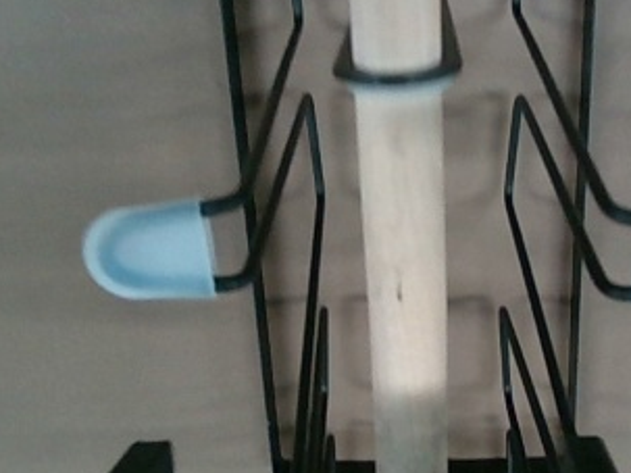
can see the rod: Yep
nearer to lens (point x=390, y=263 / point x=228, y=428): point x=390, y=263
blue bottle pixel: Can't see any blue bottle
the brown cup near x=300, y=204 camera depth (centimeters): Not visible
